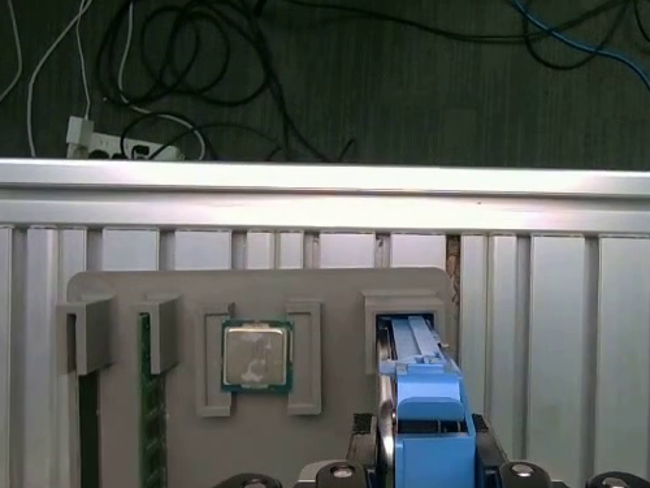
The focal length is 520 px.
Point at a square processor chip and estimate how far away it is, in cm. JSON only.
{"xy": [256, 355], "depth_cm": 26.6}
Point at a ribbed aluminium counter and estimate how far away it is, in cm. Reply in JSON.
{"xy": [632, 348], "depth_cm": 29.7}
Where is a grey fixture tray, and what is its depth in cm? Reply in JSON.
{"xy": [126, 288], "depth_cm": 27.5}
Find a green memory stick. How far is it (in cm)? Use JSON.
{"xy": [144, 411], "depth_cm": 25.2}
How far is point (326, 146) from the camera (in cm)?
112.7
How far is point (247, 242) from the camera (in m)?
0.286
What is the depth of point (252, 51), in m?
1.122
